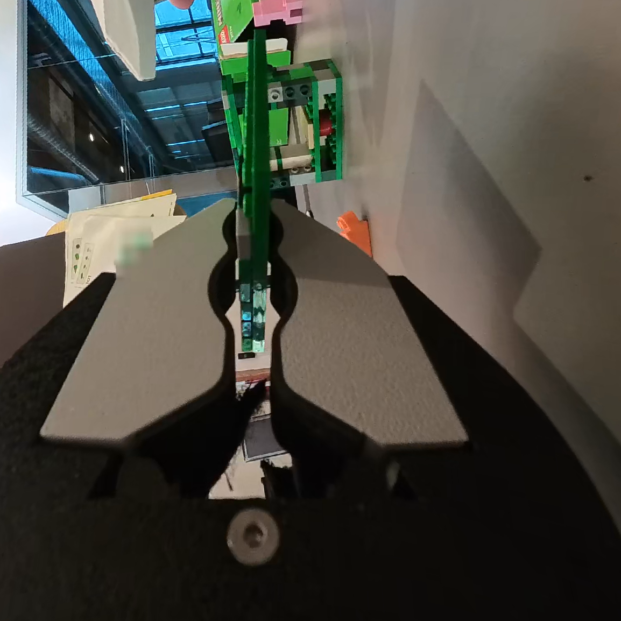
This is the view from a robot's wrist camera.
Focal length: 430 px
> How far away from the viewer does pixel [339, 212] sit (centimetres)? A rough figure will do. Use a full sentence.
Seen from the camera, pixel [339, 212] lies at a depth of 29 centimetres.
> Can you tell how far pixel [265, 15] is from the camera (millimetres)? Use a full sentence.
The estimated depth of pixel [265, 15] from the camera is 307 millimetres.
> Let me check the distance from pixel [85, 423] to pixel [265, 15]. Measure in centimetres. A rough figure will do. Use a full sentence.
Going straight from pixel [85, 423] to pixel [265, 15] covers 35 centimetres.
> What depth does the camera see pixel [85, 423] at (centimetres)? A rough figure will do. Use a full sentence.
Pixel [85, 423] lies at roughly 7 centimetres from the camera.
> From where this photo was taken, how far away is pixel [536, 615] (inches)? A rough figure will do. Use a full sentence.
From where the picture was taken, pixel [536, 615] is about 2 inches away.
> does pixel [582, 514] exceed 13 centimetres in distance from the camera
No.
